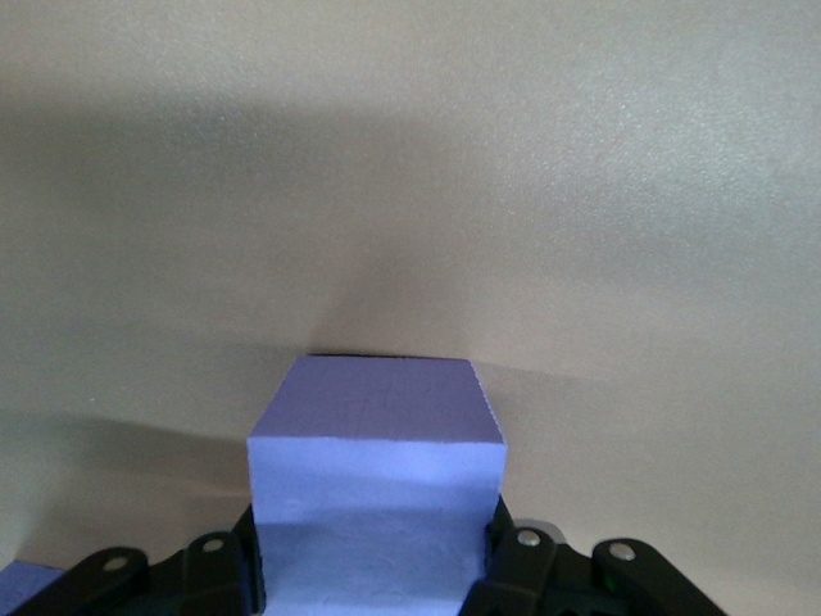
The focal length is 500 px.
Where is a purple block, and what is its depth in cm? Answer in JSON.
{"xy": [377, 452], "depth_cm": 11.0}
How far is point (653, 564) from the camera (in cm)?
10.2
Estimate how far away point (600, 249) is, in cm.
15.7
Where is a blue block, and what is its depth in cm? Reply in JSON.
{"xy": [23, 580], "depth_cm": 20.3}
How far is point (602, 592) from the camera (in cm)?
10.1
